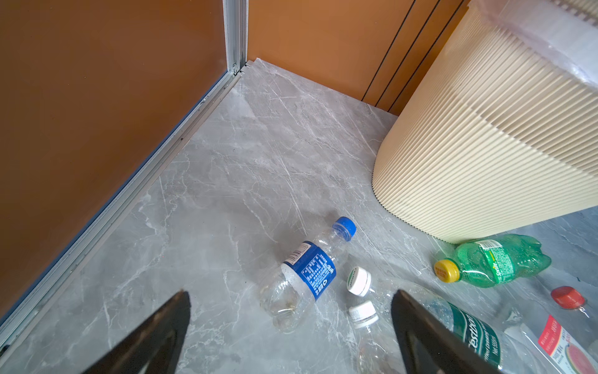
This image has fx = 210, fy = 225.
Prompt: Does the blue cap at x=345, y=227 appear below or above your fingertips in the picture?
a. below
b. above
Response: b. above

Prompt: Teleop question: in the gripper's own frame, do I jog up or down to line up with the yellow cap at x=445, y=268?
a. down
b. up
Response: a. down

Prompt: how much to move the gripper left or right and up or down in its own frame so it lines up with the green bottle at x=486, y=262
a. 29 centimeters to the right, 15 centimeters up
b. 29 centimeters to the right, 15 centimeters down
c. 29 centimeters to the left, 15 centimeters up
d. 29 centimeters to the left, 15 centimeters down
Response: b. 29 centimeters to the right, 15 centimeters down

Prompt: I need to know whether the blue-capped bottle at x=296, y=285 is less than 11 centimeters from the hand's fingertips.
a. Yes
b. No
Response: b. No

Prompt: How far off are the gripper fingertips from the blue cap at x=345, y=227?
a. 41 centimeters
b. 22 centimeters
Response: b. 22 centimeters

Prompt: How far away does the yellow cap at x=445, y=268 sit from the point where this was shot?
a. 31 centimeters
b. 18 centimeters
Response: a. 31 centimeters

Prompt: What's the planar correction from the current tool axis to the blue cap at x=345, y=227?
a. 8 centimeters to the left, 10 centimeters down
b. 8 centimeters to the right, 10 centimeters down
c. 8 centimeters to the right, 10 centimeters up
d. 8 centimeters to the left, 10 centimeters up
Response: b. 8 centimeters to the right, 10 centimeters down

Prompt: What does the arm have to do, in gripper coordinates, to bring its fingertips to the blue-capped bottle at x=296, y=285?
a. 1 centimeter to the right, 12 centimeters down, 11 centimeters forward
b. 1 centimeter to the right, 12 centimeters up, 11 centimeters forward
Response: a. 1 centimeter to the right, 12 centimeters down, 11 centimeters forward

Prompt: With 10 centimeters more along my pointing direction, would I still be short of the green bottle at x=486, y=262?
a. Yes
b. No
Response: a. Yes

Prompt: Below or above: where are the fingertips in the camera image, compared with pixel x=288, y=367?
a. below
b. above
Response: b. above

